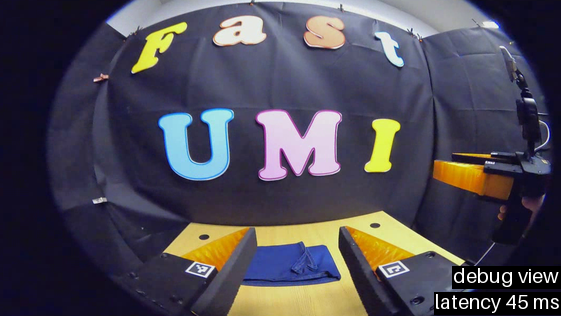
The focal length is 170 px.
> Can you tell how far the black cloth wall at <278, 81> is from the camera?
~0.534 meters
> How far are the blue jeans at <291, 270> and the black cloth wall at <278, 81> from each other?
~0.762 meters
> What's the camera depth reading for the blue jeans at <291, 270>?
~0.485 meters
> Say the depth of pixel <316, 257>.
~0.543 meters
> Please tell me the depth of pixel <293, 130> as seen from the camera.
~0.589 meters
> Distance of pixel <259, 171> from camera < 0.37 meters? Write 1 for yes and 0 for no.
0
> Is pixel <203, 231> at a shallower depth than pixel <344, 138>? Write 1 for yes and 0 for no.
0
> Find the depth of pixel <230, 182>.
~0.649 meters
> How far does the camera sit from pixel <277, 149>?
~0.607 meters
